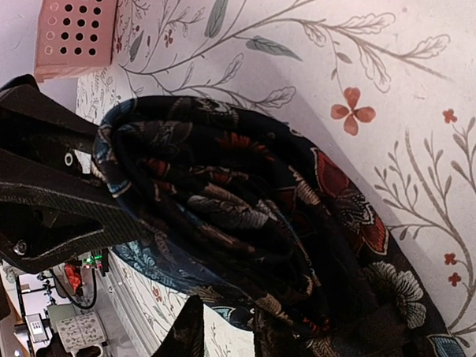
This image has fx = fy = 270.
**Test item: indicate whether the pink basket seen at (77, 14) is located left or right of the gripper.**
left

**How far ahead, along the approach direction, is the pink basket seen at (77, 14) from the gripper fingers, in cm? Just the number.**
19.5

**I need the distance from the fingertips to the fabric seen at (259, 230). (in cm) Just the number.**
3.8

